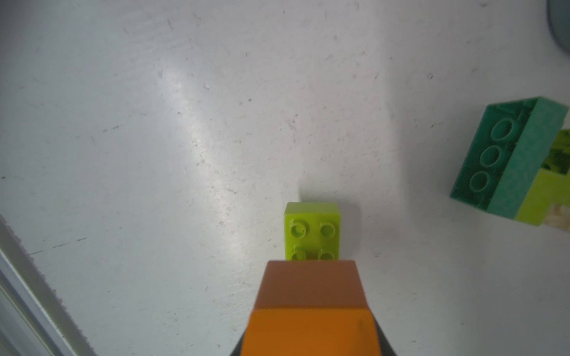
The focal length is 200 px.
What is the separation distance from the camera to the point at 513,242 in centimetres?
15.7

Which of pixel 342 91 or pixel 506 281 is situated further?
pixel 506 281

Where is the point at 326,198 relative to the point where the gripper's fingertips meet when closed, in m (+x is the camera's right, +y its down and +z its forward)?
(0.016, -0.043, 0.048)

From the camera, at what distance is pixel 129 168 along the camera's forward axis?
0.434ft

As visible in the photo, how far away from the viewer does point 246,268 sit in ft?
0.50

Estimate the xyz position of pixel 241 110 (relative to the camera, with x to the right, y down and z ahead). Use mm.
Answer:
(-36, -45, 127)

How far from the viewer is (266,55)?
0.12 m

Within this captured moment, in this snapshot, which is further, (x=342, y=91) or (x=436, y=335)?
(x=436, y=335)

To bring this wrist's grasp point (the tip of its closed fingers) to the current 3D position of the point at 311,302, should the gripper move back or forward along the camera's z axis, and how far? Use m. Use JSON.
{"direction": "back", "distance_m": 0.037}

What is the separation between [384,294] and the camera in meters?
0.16

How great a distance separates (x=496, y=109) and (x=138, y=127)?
23.0cm

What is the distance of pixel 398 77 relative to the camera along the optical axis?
127 mm

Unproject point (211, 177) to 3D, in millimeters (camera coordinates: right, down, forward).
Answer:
(-59, -5, 136)

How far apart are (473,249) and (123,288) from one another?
0.898ft

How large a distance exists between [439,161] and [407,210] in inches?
1.51

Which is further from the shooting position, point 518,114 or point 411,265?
point 411,265

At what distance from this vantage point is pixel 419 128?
0.441 feet

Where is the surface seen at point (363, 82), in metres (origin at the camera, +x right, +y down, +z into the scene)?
(0.042, -0.061, 0.126)

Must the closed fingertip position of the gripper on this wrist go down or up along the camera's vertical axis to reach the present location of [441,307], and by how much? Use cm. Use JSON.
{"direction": "down", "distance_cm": 4.5}

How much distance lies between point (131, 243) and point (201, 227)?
0.05 meters

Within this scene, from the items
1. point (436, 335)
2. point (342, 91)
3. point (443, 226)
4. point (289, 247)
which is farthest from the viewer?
point (436, 335)

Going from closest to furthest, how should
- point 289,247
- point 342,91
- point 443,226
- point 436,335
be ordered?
1. point 289,247
2. point 342,91
3. point 443,226
4. point 436,335

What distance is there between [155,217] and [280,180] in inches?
3.63

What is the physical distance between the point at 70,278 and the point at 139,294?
49 mm

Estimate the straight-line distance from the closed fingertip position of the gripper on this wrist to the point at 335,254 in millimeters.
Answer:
25

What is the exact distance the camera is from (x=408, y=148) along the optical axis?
0.14 metres

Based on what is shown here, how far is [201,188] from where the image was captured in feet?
0.45
